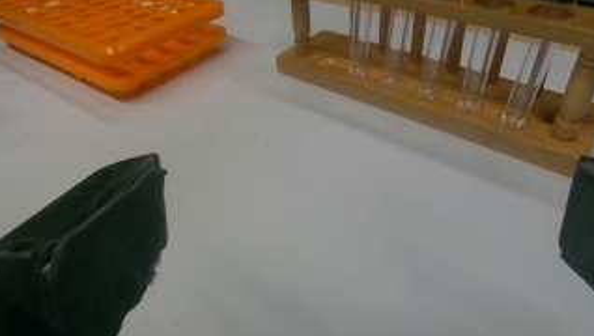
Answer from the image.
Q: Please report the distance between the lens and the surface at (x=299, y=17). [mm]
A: 317
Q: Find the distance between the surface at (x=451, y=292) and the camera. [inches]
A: 7.2
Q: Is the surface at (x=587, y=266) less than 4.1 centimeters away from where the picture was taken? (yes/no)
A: No
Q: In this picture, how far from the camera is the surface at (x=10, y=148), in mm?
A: 303
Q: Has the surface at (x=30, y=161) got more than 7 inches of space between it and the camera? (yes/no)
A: Yes
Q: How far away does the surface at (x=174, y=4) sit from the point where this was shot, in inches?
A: 14.5
